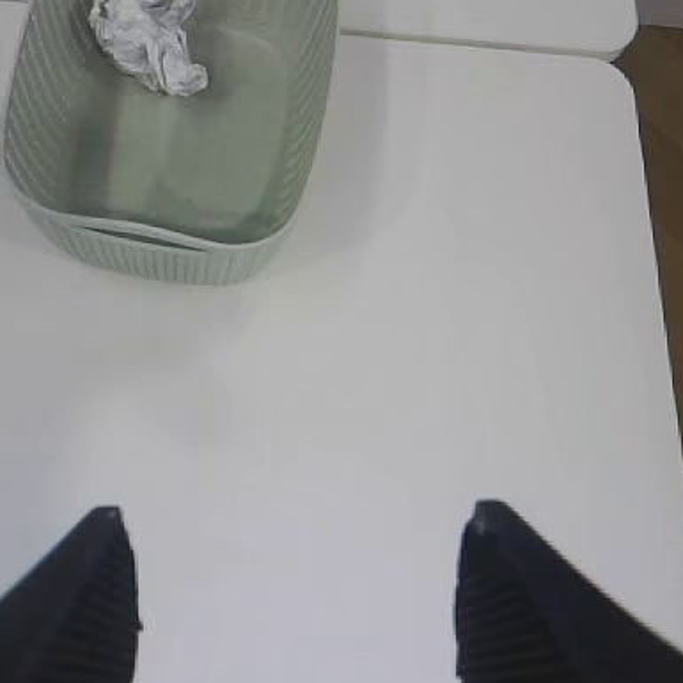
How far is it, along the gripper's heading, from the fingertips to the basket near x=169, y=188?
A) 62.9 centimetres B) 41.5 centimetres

B

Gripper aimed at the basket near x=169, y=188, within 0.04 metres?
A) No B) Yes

A

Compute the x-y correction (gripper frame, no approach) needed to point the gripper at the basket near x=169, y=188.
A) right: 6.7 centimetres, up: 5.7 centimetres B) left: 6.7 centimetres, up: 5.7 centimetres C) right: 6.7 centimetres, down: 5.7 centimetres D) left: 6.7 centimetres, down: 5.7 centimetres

D

